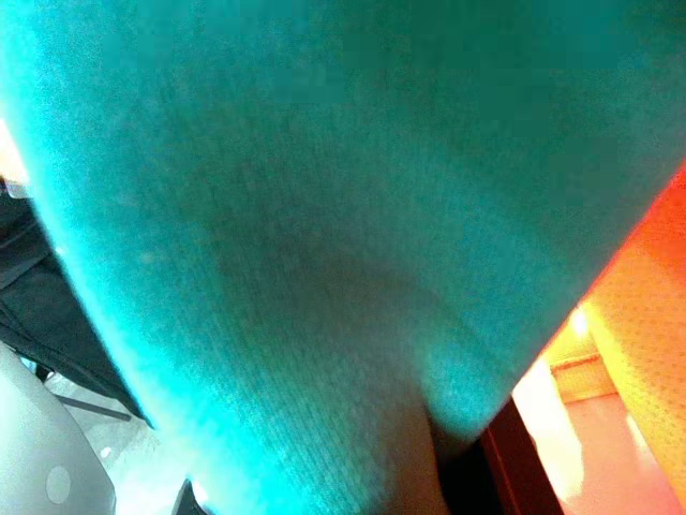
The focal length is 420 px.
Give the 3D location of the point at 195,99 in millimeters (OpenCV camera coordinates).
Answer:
(-18, -20, 52)

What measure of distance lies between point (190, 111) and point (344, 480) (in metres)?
0.051

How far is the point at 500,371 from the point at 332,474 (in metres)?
0.028

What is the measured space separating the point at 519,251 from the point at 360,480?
0.127ft

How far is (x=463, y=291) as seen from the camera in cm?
6.2

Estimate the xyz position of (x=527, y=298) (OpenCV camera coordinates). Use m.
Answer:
(0.028, 0.006, 0.062)

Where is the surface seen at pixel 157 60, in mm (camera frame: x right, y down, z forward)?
(-22, -24, 51)

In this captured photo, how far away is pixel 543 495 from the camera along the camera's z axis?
6.0 cm

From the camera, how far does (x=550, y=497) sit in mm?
60

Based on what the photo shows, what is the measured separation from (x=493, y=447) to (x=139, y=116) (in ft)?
0.218

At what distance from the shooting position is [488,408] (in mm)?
63

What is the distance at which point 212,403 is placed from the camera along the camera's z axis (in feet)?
0.180

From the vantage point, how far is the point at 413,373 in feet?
0.196

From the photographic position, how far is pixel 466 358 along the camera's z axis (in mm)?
62

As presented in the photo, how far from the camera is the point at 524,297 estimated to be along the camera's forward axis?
0.062 meters

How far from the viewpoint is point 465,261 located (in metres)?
0.061

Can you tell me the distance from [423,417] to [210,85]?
0.174 feet
